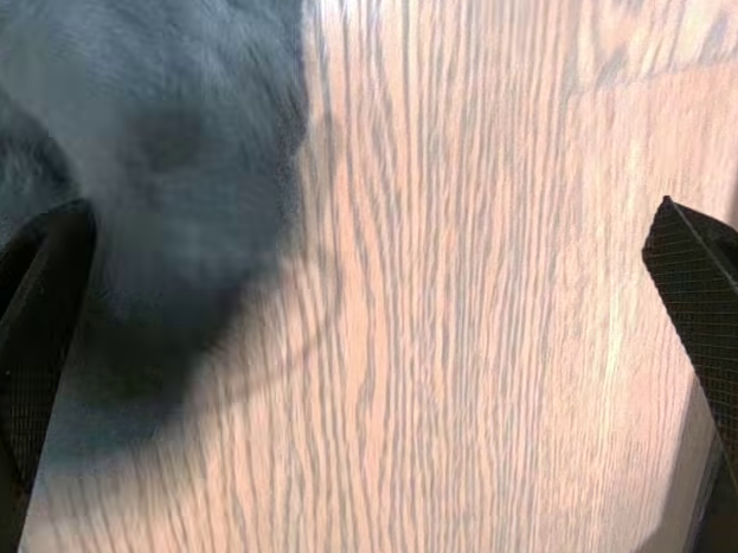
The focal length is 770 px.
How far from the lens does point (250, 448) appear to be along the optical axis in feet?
1.027

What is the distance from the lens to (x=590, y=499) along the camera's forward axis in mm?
442

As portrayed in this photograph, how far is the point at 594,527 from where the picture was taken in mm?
460

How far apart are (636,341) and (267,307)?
0.200 metres

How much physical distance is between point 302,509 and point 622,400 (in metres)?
0.178

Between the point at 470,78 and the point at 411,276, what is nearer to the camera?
the point at 470,78

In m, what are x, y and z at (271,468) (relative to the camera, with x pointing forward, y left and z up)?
(0.325, 0.043, -0.081)

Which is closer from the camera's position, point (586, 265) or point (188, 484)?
point (188, 484)

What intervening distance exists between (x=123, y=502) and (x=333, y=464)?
9.1cm

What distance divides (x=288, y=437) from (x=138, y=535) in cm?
7.4

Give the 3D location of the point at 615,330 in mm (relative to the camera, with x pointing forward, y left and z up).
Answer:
(376, -116, -25)

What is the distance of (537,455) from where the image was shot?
1.316ft

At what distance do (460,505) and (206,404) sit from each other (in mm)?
162

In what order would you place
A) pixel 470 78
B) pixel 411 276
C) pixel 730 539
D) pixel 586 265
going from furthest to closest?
pixel 730 539 > pixel 586 265 > pixel 411 276 > pixel 470 78

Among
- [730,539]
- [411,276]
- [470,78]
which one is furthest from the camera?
[730,539]

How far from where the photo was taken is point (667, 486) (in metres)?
0.471

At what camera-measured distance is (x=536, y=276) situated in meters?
0.335

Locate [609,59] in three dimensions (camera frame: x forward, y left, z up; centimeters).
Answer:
(29.5, -9.0, 8.3)

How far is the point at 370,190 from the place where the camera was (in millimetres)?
277

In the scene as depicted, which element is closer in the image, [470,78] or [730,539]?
[470,78]

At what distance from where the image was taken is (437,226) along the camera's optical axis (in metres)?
0.299

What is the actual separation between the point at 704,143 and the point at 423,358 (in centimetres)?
15.3

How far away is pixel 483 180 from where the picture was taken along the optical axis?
11.72 inches
